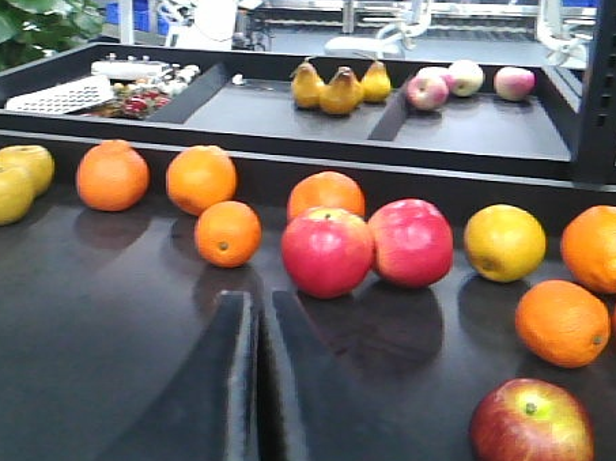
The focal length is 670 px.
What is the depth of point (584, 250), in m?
0.706
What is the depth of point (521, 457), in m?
0.411
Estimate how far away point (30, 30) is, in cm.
257.5
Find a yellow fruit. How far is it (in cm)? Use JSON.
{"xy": [503, 238], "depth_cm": 70.9}
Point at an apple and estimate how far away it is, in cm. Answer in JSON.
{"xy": [531, 429], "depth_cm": 41.6}
